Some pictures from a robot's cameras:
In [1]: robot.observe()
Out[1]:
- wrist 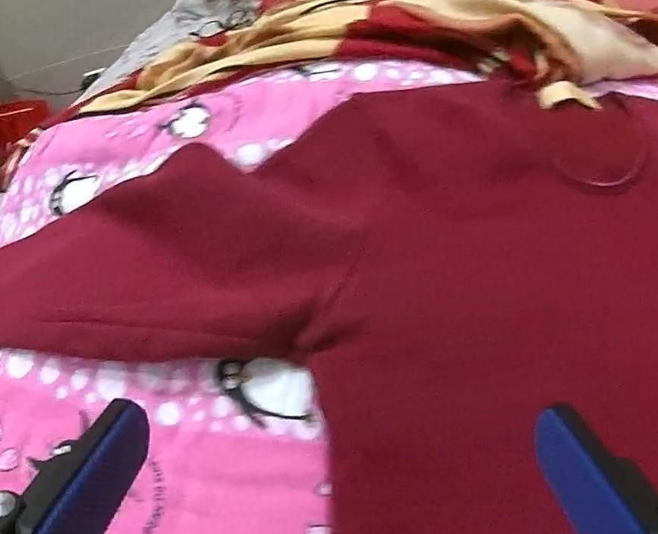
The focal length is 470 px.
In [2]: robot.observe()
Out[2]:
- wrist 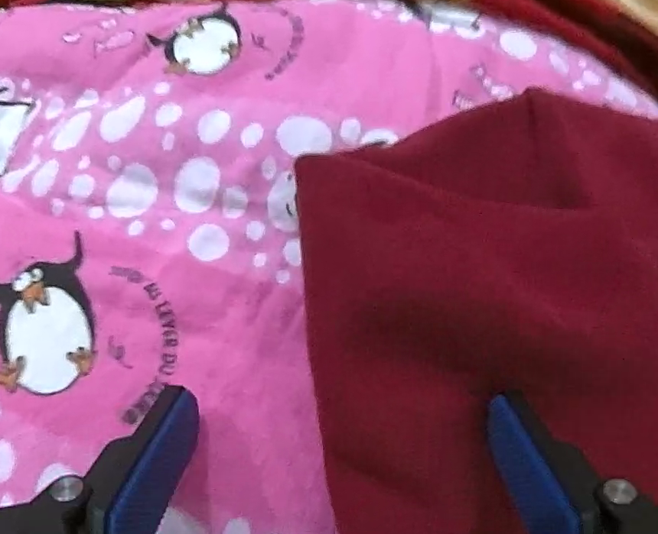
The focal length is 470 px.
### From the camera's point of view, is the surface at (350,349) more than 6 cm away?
Yes.

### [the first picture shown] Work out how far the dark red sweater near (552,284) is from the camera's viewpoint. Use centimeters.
About 23.1 cm.

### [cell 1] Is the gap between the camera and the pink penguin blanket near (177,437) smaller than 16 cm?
No.

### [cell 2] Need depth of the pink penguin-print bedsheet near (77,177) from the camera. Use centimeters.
About 15.6 cm.

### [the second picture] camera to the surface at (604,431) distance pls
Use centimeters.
About 11.2 cm.

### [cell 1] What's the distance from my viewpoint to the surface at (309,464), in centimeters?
About 20.1 cm.

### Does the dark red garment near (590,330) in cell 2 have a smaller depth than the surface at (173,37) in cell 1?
Yes.

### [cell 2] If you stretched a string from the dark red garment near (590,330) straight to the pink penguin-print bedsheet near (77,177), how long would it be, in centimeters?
About 18.2 cm.

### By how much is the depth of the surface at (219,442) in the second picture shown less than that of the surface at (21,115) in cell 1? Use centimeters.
109.8 cm.

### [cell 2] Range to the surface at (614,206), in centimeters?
About 13.8 cm.

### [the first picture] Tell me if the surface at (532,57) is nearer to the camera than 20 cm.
No.

